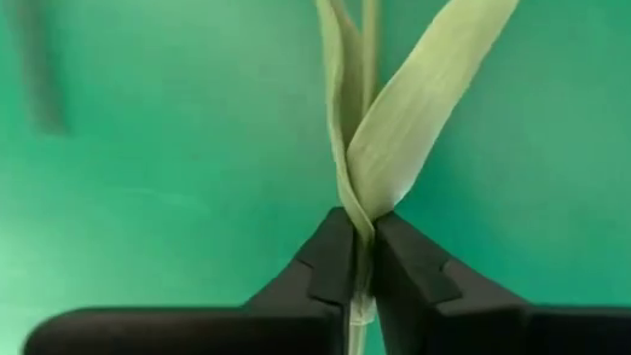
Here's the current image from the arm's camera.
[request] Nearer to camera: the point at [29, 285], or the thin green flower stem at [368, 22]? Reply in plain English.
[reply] The thin green flower stem at [368, 22], by the look of it.
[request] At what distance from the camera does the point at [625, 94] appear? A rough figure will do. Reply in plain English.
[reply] The camera is 10 cm from the point at [625, 94].
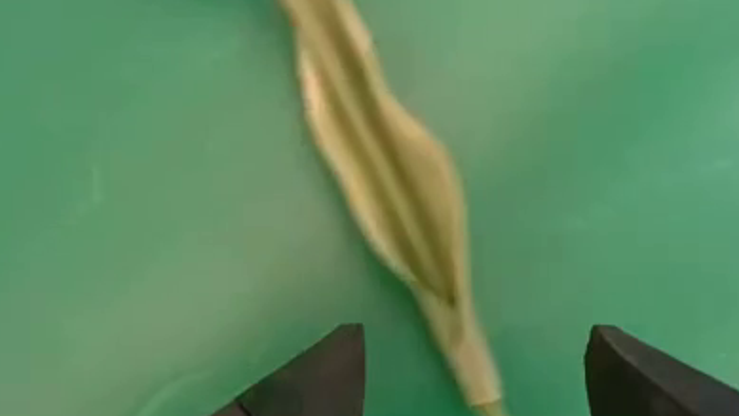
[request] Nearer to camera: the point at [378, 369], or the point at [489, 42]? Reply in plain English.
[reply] The point at [378, 369], by the look of it.
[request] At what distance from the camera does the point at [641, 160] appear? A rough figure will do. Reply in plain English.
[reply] The camera is 16 cm from the point at [641, 160].
